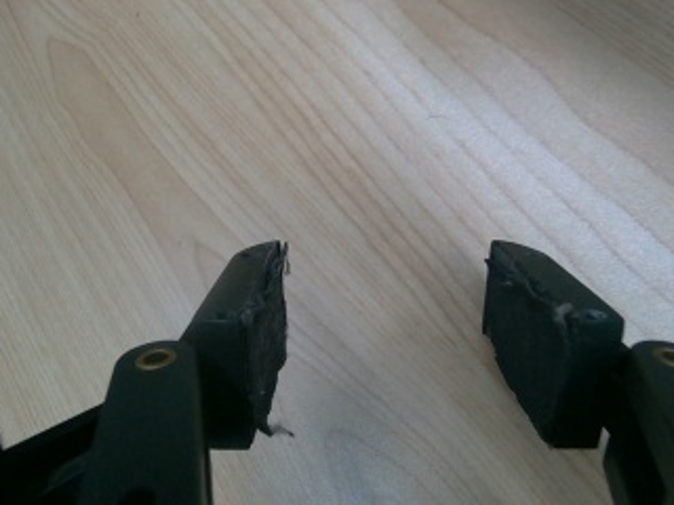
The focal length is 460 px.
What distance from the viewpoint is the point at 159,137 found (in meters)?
0.172

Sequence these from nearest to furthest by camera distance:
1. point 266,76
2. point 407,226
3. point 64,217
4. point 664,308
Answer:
point 664,308 < point 407,226 < point 266,76 < point 64,217

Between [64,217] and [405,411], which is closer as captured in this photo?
[405,411]

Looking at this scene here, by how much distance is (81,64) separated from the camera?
0.194m

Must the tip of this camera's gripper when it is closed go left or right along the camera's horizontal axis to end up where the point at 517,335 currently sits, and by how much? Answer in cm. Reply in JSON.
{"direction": "right", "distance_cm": 2.1}

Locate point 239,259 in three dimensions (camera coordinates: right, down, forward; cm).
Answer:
(-2.0, 0.1, 9.3)

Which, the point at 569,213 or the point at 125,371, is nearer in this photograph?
the point at 125,371

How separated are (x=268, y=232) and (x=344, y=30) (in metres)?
0.072

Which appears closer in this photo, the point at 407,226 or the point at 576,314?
the point at 576,314

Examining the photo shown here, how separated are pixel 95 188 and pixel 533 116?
6.24 inches

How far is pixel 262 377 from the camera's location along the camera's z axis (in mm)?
79

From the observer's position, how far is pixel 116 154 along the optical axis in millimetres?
178

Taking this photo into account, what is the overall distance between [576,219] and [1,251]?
216 millimetres

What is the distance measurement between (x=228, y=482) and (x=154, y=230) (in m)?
0.089

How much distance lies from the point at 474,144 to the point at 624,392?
0.274 ft

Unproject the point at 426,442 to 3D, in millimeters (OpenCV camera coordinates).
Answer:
(24, 51, 123)

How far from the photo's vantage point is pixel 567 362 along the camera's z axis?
68 mm

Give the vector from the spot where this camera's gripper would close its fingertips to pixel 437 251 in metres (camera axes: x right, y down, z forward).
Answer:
(0.017, -0.007, 0.017)

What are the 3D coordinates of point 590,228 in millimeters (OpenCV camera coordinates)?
(66, -6, 116)

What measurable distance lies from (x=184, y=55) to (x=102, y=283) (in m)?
0.091

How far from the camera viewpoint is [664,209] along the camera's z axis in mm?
111

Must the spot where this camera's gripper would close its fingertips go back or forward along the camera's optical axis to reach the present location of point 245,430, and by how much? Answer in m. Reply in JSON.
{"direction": "back", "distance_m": 0.038}

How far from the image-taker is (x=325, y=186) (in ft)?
0.475

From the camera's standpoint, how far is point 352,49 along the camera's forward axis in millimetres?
149

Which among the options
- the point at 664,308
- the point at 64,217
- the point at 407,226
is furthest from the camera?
the point at 64,217

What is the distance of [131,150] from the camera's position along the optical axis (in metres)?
0.176

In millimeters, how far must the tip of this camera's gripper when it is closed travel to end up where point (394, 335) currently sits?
25
